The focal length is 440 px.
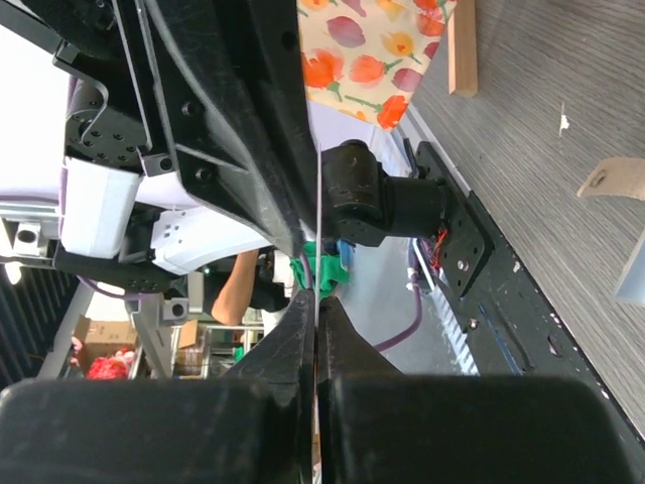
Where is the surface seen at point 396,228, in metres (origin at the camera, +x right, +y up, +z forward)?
(0.074, 0.013, 0.436)

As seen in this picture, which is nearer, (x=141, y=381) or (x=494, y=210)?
(x=141, y=381)

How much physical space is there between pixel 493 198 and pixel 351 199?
124 millimetres

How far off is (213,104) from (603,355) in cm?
25.5

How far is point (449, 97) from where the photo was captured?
47.1 centimetres

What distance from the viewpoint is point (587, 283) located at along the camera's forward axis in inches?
10.59

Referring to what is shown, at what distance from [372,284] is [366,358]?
62.8cm

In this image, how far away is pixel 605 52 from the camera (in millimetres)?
265

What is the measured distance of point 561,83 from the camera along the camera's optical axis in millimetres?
302

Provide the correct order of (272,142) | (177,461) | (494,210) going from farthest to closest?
(494,210)
(272,142)
(177,461)

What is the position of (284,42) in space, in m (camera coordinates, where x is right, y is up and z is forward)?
(-0.015, 0.077, 0.169)

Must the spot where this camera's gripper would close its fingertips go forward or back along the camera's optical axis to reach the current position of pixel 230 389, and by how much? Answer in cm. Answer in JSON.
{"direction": "back", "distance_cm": 11.6}

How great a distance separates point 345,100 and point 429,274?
0.708 feet

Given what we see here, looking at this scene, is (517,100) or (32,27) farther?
(517,100)

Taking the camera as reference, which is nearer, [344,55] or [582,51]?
[582,51]

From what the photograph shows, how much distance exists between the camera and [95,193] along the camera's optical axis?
358 mm

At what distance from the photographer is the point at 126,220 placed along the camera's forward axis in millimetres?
410

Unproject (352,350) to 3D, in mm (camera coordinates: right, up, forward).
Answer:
(6, -23, 91)

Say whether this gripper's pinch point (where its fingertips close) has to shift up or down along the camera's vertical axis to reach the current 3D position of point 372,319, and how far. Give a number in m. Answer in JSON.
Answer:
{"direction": "down", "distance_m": 0.104}

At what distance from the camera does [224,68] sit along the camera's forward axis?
0.509ft

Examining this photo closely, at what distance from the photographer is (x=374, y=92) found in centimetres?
37.3

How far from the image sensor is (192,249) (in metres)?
0.47

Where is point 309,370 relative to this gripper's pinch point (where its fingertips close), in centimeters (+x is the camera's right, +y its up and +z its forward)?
(-0.1, -0.4, -6.9)

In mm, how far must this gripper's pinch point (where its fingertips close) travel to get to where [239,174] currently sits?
60

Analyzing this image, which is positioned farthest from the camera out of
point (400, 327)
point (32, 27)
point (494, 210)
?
point (400, 327)

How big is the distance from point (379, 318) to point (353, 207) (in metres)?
0.31

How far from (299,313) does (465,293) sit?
0.32 m
